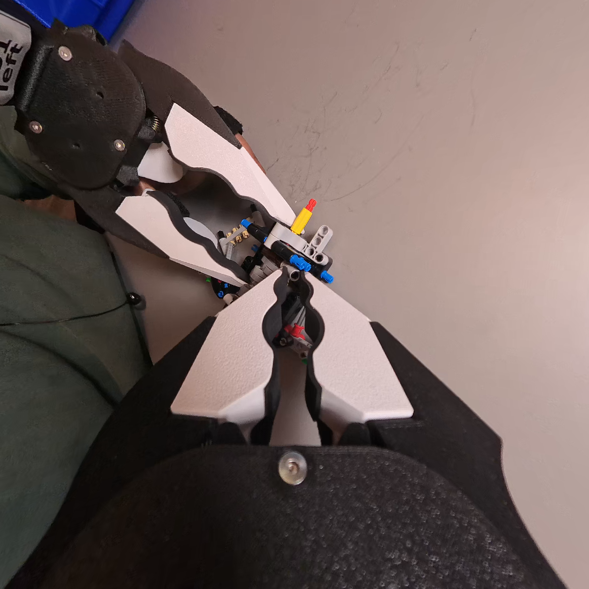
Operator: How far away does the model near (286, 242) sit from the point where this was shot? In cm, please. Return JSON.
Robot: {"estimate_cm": 15.9}
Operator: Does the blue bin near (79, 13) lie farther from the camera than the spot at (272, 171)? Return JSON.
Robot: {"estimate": true}
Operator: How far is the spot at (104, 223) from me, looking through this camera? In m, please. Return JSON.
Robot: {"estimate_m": 0.157}
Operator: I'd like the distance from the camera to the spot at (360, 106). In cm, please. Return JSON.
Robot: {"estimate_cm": 16.7}
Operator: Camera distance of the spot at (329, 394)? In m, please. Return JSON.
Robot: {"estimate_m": 0.069}
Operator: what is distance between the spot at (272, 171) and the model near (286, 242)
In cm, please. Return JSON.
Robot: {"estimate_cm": 8.0}
